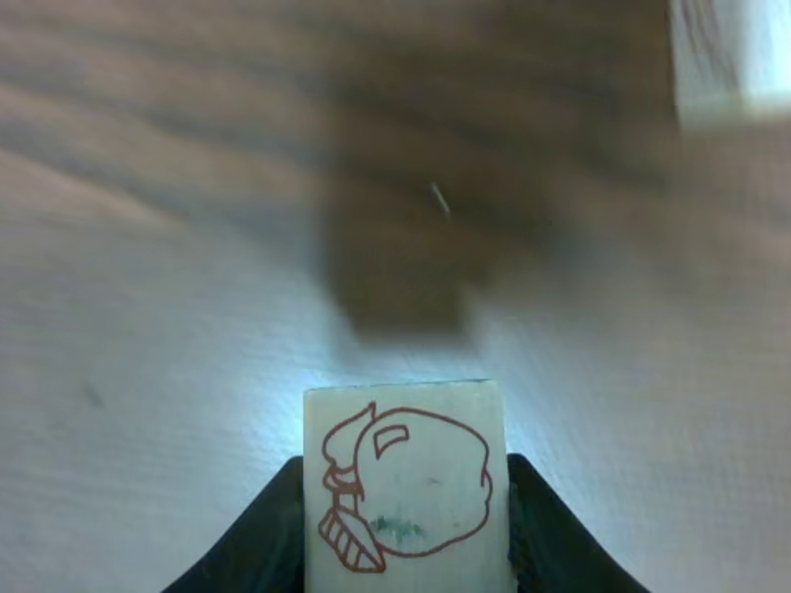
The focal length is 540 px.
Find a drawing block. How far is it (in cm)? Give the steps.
Position in the image: (406, 445)
Endpoints: (305, 495), (508, 485)
Apparent span = √((508 − 305)² + (495 − 485)²) = 203 px
Real span ≈ 3.0 cm
Depth = focal length × real span ÷ apparent span = 540 × 3.0 ÷ 203 = 8.0 cm
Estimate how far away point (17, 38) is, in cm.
12.3
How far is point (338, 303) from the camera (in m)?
0.13
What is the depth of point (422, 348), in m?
0.14
